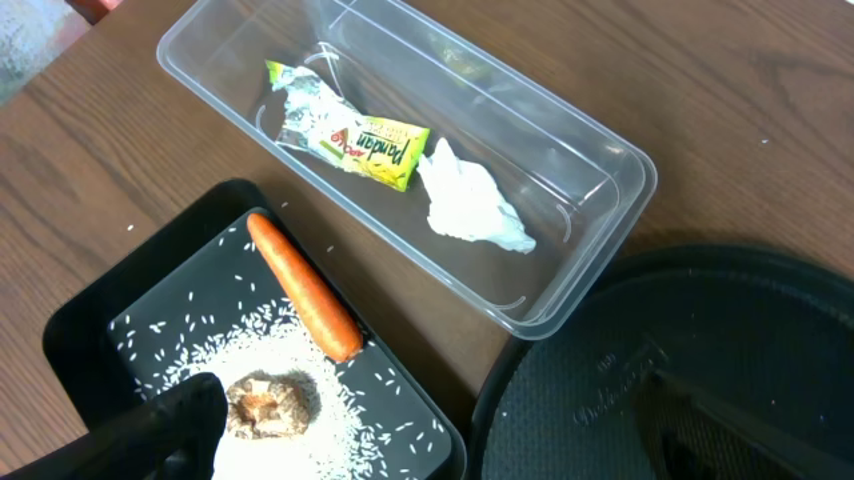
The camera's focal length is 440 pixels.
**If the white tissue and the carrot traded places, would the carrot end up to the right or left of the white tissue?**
right

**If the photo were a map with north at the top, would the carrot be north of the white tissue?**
no

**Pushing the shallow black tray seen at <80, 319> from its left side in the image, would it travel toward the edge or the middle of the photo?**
the middle

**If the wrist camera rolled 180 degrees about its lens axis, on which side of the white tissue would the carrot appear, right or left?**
right

